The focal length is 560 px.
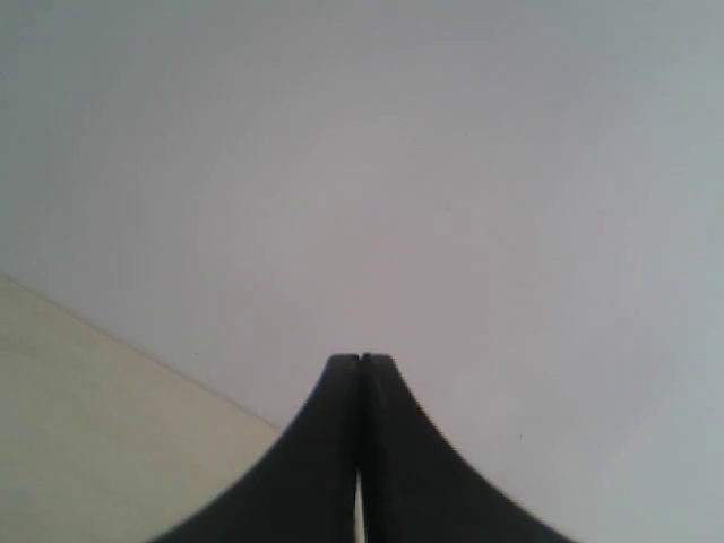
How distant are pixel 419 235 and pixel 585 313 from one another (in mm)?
222

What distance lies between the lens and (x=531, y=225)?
62.5 cm

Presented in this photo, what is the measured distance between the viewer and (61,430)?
0.51 meters

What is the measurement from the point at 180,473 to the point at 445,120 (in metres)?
0.45

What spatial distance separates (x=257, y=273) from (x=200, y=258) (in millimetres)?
66

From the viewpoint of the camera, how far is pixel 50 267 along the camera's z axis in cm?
64.1

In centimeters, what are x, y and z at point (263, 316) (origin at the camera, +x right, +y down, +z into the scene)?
(-11.6, 8.3, 66.5)

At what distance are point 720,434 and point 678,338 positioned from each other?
162 millimetres

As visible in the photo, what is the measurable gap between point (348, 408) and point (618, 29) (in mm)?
581

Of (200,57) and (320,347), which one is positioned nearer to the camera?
(200,57)

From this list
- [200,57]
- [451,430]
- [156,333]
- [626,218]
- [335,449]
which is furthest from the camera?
[451,430]

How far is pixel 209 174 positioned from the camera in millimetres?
605

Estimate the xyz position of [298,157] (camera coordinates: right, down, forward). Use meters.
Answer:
(-0.067, -0.095, 0.600)

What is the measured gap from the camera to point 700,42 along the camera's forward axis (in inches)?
21.99

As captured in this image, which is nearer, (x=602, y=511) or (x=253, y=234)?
(x=253, y=234)

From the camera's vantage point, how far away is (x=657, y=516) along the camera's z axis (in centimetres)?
77.0

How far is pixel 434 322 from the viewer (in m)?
0.67

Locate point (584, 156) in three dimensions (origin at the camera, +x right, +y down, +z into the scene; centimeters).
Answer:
(24.0, -9.6, 59.8)

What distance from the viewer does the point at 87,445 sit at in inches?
20.29

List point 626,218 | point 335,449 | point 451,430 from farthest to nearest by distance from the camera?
point 451,430, point 626,218, point 335,449

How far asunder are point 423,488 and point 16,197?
669mm

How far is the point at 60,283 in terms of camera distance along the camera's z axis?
2.122 ft

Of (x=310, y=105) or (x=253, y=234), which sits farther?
(x=253, y=234)
